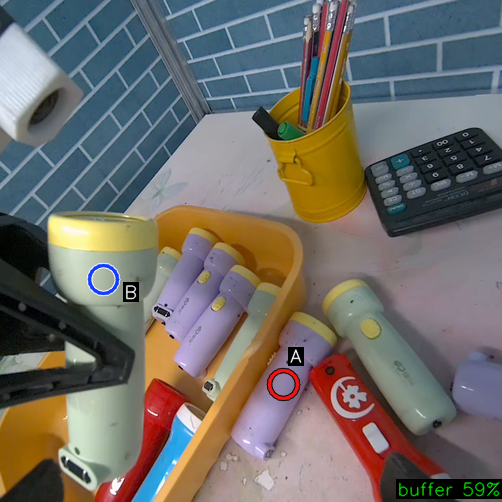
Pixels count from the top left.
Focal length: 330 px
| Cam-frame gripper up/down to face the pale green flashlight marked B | Up. |
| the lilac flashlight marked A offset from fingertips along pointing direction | 0.153 m. |
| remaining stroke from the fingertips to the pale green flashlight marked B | 0.050 m. |
